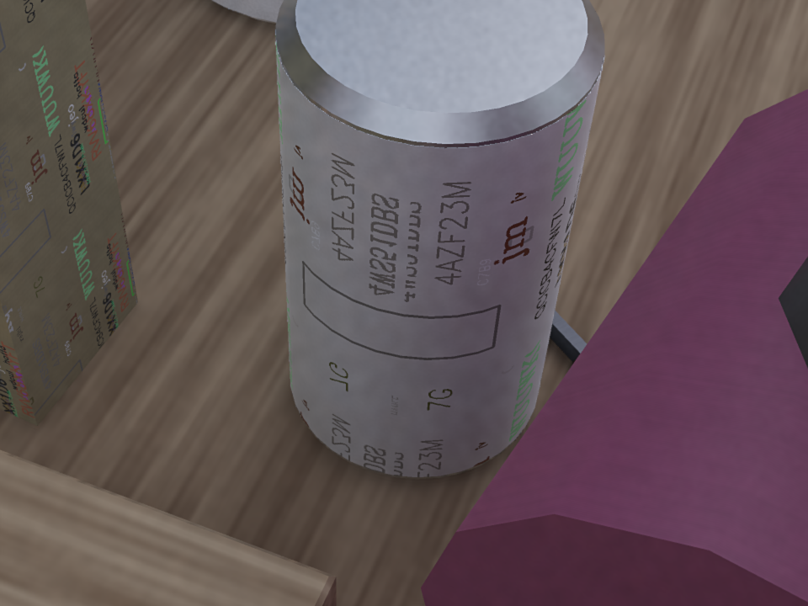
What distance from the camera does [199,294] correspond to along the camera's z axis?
37.5 cm

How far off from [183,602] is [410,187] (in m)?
0.101

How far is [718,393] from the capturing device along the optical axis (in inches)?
6.99

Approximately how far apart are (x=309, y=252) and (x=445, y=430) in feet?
0.195

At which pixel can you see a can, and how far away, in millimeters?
(427, 216), 262 millimeters

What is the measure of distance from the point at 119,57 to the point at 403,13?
0.653 feet

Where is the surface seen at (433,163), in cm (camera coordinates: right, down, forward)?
(0.6, -2.6, 25.1)

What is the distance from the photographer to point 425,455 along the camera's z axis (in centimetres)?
32.6

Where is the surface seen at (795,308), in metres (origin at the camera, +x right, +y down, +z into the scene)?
(0.054, 0.001, 0.183)

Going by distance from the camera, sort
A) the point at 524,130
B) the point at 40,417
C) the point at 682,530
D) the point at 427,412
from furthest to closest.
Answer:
the point at 40,417
the point at 427,412
the point at 524,130
the point at 682,530

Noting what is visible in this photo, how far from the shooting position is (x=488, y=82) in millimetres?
252

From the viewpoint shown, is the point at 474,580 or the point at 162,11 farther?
the point at 162,11

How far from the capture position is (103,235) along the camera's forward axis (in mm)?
339

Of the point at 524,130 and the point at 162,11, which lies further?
the point at 162,11

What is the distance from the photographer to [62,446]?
0.341 metres

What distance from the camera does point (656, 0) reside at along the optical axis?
1.542 ft

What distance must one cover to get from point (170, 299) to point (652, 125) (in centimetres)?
16.4

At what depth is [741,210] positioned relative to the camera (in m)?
0.210
